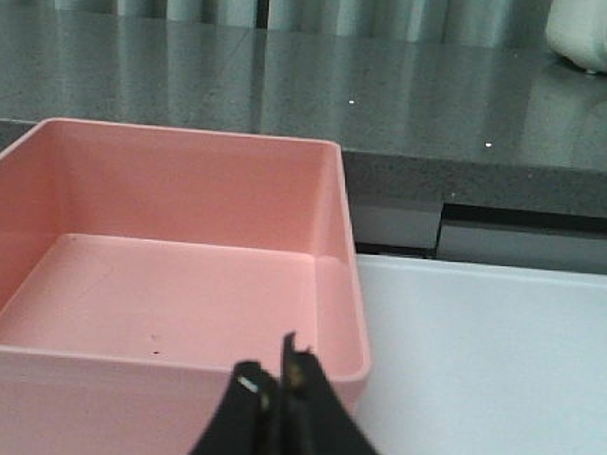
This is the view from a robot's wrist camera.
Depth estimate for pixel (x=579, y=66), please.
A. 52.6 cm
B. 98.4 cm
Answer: B.
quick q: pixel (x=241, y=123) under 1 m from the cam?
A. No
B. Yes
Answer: B.
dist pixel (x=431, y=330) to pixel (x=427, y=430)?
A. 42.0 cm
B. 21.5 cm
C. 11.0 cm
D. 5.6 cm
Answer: C.
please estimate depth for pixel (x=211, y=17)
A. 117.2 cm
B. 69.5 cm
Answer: A.
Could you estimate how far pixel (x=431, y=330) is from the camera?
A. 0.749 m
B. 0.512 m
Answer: B.
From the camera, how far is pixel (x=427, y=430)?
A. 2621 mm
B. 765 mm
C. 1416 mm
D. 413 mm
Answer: D.
